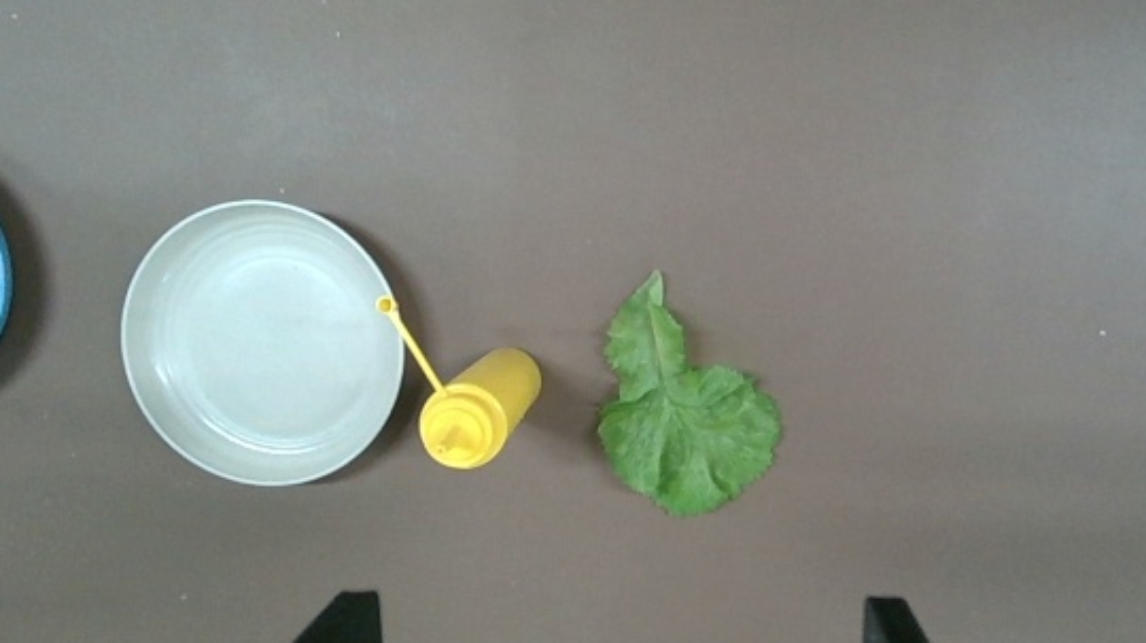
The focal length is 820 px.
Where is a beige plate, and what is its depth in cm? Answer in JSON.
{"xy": [262, 342], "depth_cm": 57.2}
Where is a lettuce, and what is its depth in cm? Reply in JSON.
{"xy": [686, 410], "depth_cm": 56.2}
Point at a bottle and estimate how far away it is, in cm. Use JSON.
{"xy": [476, 410], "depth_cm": 43.0}
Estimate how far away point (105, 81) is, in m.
0.564
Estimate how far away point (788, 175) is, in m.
0.556
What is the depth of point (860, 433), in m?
0.572
